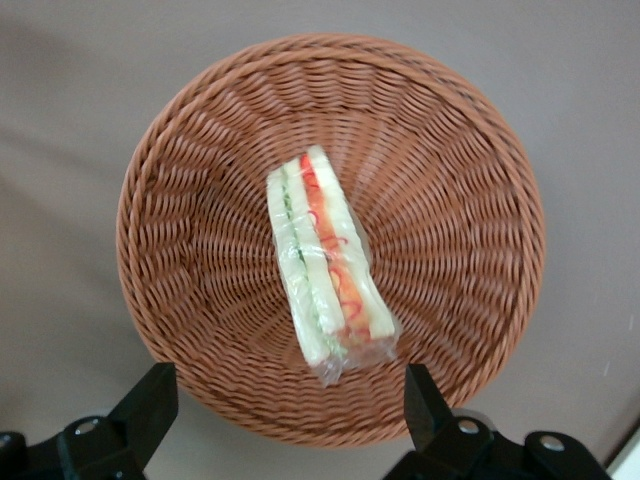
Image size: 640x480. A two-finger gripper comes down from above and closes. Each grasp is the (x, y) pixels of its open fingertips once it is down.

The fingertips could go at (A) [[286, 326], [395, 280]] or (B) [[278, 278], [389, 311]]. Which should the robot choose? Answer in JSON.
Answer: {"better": "A", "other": "finger_hits_object"}

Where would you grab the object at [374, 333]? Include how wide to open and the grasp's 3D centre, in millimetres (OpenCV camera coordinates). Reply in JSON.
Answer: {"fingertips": [[282, 314], [388, 274]], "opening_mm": 65, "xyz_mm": [7, 28, 217]}

